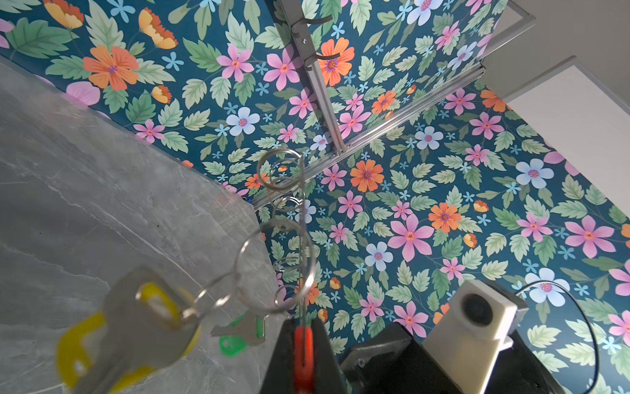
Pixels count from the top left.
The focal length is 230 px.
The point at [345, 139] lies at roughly 34.5 inches from the camera.
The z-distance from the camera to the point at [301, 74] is 22.5 inches.
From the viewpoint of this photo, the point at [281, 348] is 2.9 inches away.
